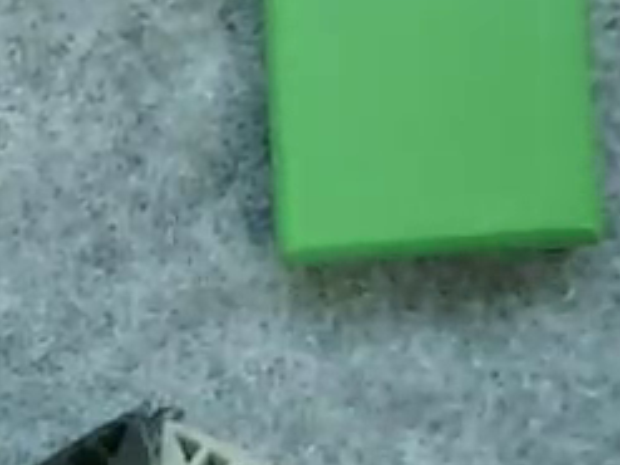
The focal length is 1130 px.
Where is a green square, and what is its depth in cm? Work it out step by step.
Position in the image: (432, 126)
Edge pixels: (273, 105), (591, 83)
Apparent span = sqrt((591 - 273)**2 + (105 - 83)**2) = 319 px
Actual span ~ 3.4 cm
Depth = focal length * actual span / apparent span = 1130 * 3.4 / 319 = 12.0 cm
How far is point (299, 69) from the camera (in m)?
0.123
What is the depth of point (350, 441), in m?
0.130
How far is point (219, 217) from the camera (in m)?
0.133
